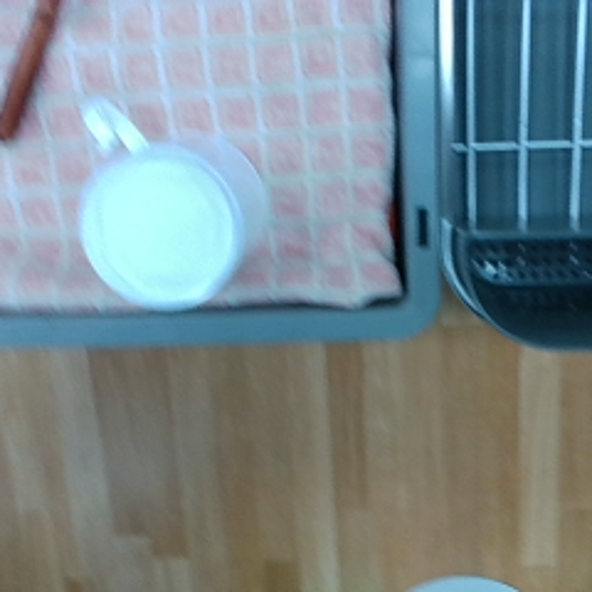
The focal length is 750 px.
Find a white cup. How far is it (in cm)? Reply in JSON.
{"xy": [176, 215], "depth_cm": 32.1}
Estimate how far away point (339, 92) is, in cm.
37.8
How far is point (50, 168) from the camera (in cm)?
39.4
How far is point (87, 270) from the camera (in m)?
0.398
